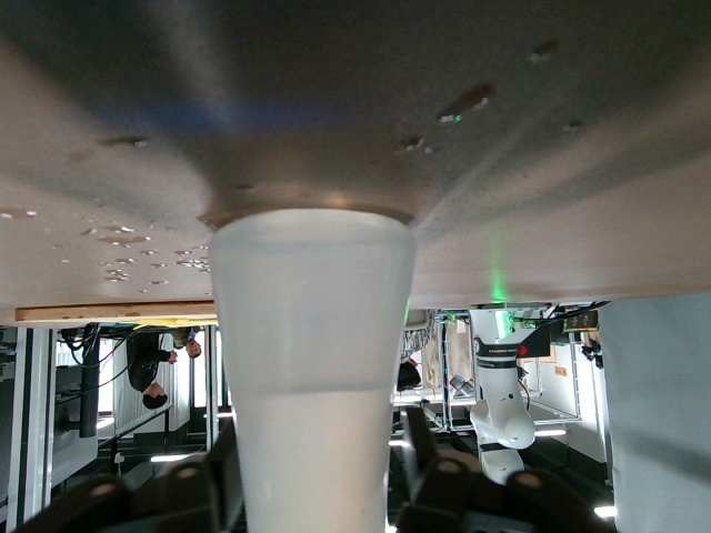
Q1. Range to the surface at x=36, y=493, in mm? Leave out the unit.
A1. 646

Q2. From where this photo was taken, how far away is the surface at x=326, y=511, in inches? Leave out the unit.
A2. 4.6

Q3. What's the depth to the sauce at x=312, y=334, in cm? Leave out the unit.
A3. 11.4

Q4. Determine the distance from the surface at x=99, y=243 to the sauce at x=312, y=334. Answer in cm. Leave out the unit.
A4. 9.8

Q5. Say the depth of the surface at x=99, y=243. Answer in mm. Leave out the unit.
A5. 158

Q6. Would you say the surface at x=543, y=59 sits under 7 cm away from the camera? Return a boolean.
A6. True

